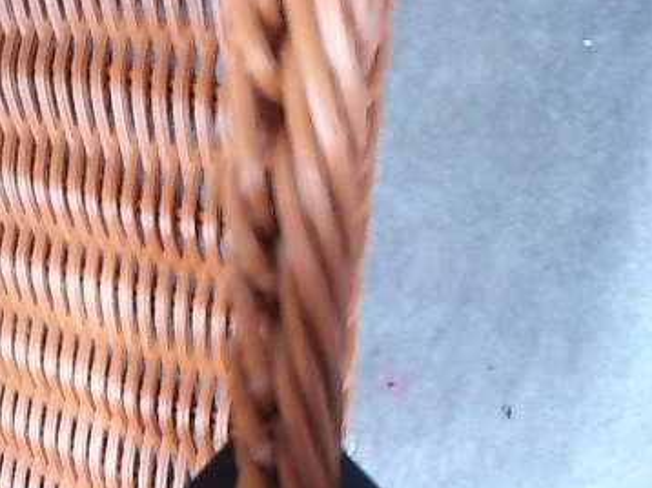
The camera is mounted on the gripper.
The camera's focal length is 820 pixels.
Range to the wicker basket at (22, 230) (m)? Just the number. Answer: 0.200
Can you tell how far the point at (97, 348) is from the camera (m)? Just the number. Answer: 0.190
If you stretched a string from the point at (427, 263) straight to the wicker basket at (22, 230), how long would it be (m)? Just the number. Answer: 0.127
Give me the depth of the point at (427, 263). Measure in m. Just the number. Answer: 0.267
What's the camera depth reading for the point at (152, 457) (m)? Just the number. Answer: 0.184
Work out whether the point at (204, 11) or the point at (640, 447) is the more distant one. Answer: point at (640, 447)
